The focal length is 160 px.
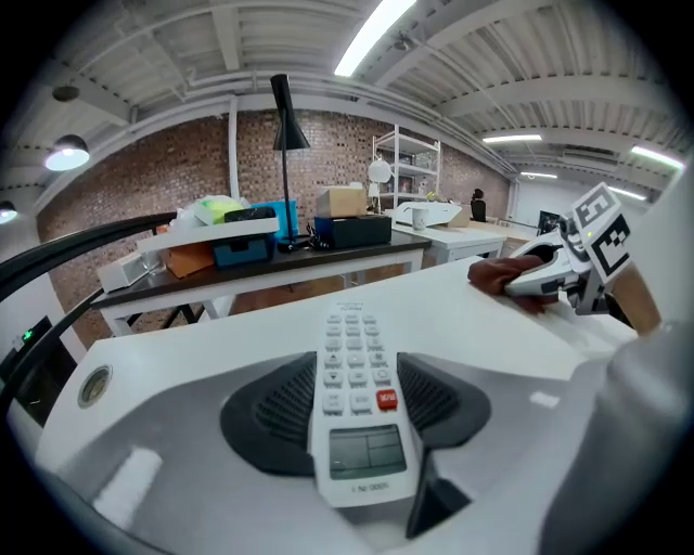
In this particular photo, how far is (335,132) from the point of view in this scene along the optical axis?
79.84 inches

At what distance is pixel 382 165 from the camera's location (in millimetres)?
813

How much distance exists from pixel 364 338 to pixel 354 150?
2.934 meters

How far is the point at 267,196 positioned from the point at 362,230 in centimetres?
221.3

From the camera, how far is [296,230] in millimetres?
668

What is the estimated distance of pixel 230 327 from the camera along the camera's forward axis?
0.152 meters

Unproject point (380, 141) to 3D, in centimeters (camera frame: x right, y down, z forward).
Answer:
(44.4, -207.0, 212.9)

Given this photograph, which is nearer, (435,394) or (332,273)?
(435,394)

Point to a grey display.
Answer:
(367,452)

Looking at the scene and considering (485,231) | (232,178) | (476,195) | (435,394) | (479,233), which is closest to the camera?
(435,394)

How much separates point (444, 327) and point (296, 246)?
419 millimetres

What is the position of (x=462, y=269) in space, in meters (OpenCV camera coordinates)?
(0.221, -0.010, 0.292)

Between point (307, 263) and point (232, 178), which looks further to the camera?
point (232, 178)

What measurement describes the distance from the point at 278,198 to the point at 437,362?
257.1cm

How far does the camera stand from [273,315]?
17.5 centimetres

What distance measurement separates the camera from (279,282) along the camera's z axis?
402 mm

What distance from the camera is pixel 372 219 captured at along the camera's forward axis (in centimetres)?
46.5

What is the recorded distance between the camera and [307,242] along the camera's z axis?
478 mm
